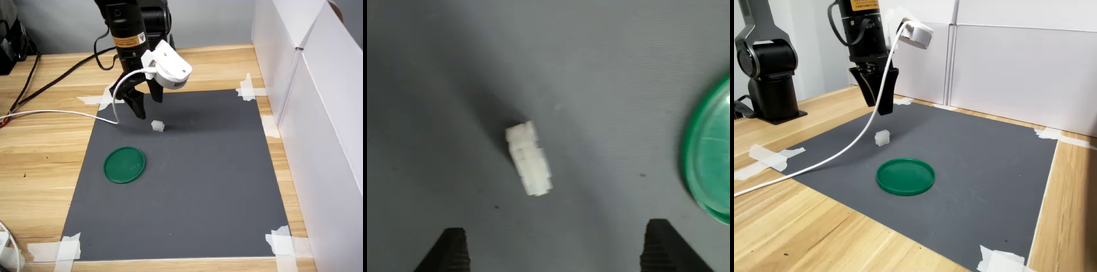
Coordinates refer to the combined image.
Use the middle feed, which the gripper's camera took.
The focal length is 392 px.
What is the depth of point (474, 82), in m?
0.172
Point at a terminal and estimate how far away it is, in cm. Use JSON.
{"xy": [529, 158], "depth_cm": 16.5}
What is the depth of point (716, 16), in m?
0.170
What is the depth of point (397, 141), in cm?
17.9
